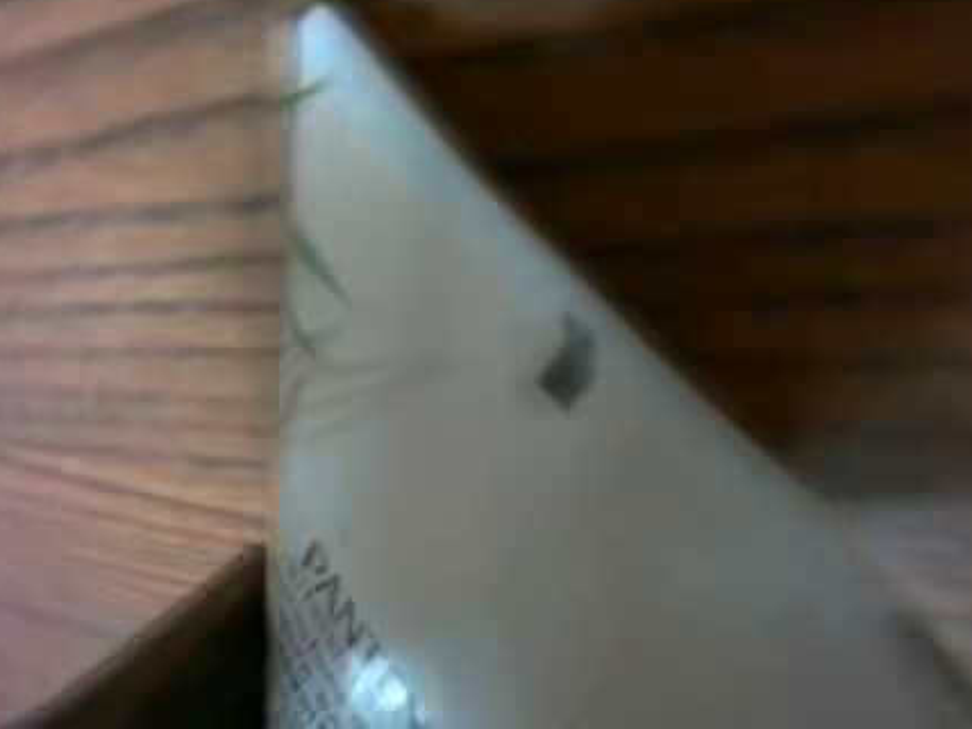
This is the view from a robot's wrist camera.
the white Pantene tube up/down from approach axis (gripper frame)	3.0 centimetres up
TCP lateral offset to the white Pantene tube	0.6 centimetres right
